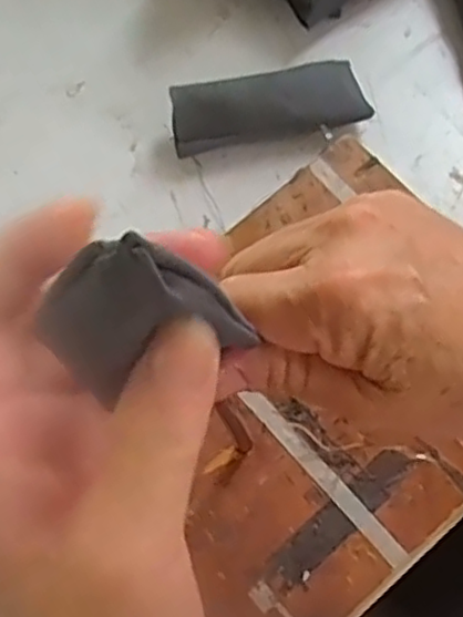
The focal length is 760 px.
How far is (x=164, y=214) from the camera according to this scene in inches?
16.42

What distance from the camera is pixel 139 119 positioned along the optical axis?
43.6cm

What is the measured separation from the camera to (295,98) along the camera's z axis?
410 mm

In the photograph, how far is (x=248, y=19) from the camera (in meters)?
0.45

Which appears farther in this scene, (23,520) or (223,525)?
(223,525)

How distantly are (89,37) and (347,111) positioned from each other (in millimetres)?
159

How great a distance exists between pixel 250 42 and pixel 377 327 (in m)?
0.30

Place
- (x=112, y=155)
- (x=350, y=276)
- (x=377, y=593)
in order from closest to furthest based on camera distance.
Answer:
(x=350, y=276) < (x=377, y=593) < (x=112, y=155)

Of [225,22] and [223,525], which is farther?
[225,22]

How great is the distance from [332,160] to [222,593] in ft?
0.74

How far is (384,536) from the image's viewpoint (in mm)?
345

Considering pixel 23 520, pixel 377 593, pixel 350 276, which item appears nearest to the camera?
pixel 23 520

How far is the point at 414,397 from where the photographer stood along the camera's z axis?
0.20 m

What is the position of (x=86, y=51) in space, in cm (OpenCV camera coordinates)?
(-8.3, -14.8, 45.2)

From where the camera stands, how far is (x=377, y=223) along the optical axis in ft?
0.68

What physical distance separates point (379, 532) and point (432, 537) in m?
0.03

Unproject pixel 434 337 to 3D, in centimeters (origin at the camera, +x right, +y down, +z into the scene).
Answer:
(5.3, 0.7, 19.5)

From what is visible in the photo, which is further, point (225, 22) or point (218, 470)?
point (225, 22)

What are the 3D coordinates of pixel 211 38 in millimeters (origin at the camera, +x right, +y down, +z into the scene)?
(-12, -156, 450)

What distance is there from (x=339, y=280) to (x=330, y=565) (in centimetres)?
19.7

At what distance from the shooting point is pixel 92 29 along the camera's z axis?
0.46 meters

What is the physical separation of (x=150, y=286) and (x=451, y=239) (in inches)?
4.30

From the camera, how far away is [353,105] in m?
0.41
